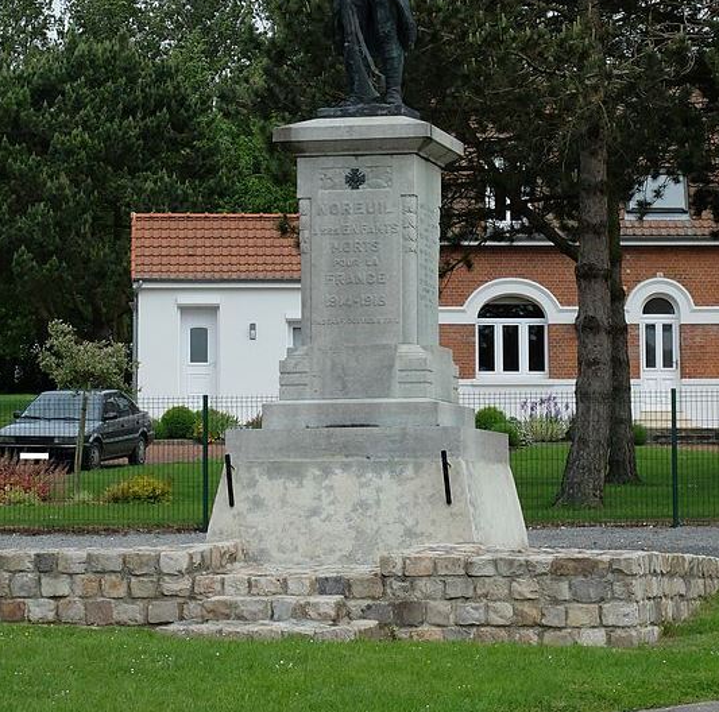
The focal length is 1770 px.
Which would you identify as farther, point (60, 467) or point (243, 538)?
point (60, 467)

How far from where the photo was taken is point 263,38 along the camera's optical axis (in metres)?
28.8

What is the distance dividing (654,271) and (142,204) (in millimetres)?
16530

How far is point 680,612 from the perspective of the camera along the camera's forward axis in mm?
13940

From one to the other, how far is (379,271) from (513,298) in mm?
30204

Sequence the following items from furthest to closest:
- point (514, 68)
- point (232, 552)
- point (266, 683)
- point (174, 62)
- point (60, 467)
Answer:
1. point (174, 62)
2. point (60, 467)
3. point (514, 68)
4. point (232, 552)
5. point (266, 683)

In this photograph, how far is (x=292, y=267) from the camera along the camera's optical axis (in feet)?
145

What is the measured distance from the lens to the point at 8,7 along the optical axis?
74529 mm

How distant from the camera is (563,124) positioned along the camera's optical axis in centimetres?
2449

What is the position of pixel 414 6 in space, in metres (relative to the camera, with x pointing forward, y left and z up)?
(23.72, -0.75, 4.72)

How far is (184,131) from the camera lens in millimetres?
55541

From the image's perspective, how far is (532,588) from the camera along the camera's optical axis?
12.7 meters

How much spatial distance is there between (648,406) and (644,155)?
16.5 m

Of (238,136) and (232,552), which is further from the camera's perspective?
(238,136)

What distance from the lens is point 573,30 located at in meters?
23.4

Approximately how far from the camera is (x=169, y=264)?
44.2 meters

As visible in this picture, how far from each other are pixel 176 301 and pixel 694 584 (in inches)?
1203

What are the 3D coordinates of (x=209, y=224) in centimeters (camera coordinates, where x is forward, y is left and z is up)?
(4525, 383, 337)

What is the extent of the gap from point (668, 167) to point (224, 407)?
13826 mm

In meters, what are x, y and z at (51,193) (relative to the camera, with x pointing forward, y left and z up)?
(51.68, 8.97, 4.74)

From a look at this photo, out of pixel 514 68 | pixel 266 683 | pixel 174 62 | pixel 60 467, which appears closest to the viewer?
pixel 266 683

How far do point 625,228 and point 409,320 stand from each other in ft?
99.9

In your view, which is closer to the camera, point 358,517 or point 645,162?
point 358,517
